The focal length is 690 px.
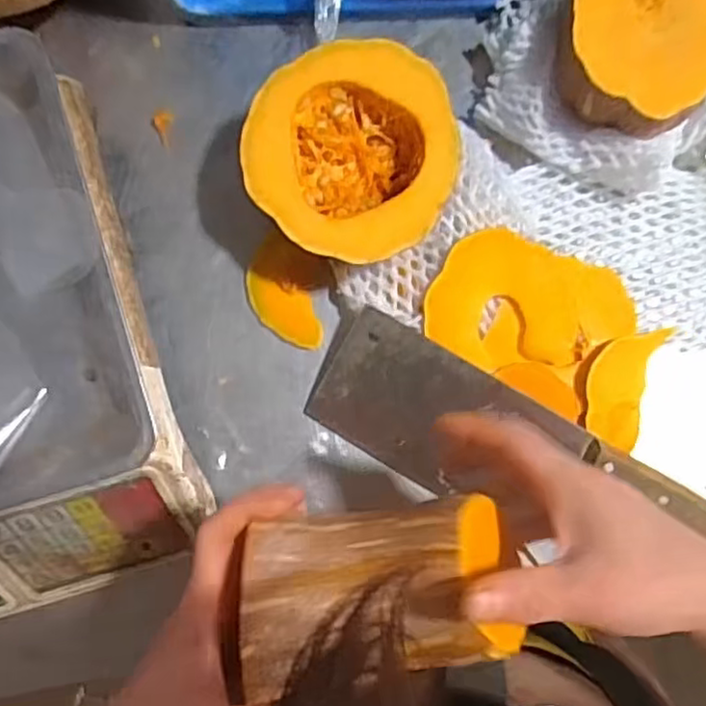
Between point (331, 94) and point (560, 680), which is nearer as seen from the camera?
point (560, 680)

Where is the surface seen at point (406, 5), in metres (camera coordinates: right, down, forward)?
(0.041, -0.256, 0.526)

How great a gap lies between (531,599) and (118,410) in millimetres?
234

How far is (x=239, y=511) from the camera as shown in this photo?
0.33 metres

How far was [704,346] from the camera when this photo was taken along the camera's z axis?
0.49 metres

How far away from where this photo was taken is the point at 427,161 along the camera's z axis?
0.44 meters

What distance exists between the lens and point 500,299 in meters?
0.48

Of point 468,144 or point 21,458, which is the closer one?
point 21,458

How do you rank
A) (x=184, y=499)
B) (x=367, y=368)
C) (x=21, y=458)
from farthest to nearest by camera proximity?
(x=367, y=368) → (x=184, y=499) → (x=21, y=458)

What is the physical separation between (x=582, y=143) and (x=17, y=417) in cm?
39.6

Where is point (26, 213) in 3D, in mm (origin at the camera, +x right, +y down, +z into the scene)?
(-175, -74, 394)

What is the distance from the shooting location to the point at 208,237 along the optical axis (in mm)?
504

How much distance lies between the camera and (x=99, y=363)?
1.260 feet

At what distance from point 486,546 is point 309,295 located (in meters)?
0.24

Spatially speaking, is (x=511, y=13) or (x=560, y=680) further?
(x=511, y=13)

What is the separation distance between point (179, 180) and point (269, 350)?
0.446 ft

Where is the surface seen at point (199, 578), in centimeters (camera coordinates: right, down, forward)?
(-7.0, 10.5, 31.9)

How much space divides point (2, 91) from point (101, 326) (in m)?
0.13

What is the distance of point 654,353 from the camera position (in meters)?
0.49

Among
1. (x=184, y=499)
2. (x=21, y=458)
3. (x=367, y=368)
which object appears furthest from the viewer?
(x=367, y=368)

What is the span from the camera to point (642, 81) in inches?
17.66

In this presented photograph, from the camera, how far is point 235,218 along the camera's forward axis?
50.1 centimetres

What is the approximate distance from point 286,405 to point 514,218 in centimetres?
20.7
